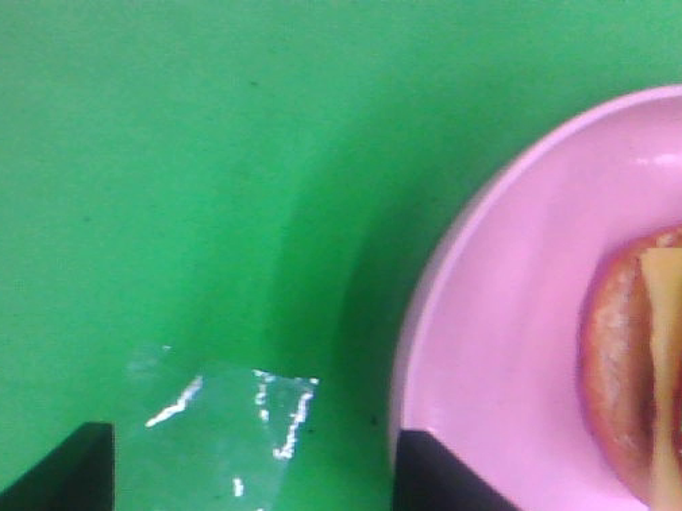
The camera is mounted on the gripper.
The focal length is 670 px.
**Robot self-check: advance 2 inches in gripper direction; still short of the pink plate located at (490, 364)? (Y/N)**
Y

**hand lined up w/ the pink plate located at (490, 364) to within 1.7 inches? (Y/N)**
N

